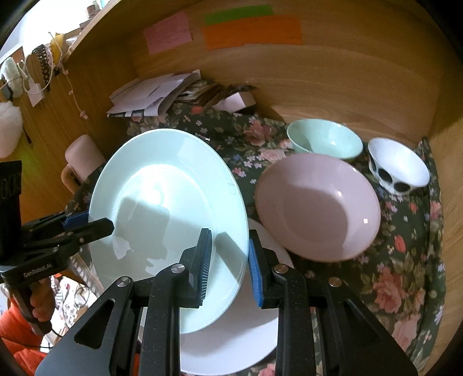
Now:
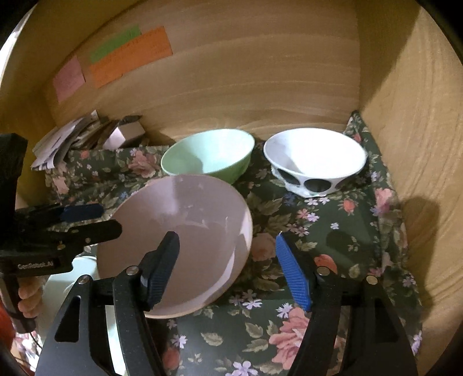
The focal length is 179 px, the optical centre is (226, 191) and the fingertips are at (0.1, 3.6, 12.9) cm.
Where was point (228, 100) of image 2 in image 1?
[341, 99]
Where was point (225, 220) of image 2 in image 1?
[355, 198]
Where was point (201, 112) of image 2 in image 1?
[316, 102]
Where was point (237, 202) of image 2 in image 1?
[368, 189]
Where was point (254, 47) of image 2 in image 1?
[371, 65]
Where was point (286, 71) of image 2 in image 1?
[388, 92]
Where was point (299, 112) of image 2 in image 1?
[389, 126]
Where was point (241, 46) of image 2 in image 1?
[361, 60]
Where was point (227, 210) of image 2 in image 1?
[358, 190]
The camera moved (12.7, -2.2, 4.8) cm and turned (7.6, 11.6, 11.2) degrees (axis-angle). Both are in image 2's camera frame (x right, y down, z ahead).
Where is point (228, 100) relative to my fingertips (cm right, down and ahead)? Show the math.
In image 1: (341, 99)
Lens distortion: too large to triangulate
Depth: about 27.8 cm
Right of the camera: about 0.4 cm
Down from the camera: about -15.5 cm
From the fingertips = (right, down, depth) - fingertips = (0.4, -15.5, 27.8) - (0.1, 3.6, 12.9) = (0.3, -19.1, 14.9) cm
If I closed now, would that point be between the fingertips? no
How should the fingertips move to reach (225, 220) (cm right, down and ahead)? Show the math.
In image 1: (355, 198)
Lens distortion: too large to triangulate
Depth: about 17.3 cm
Right of the camera = (x - centre x) * depth / focal length = (225 - 226) * 17.3 / 179 = -0.1 cm
Down from the camera = (y - centre y) * depth / focal length = (220 - 191) * 17.3 / 179 = 2.8 cm
From the fingertips = (right, down, depth) - fingertips = (-0.1, 2.8, 17.3) - (0.1, 3.6, 12.9) = (-0.2, -0.8, 4.4) cm
If I closed now, would that point be between the fingertips? no
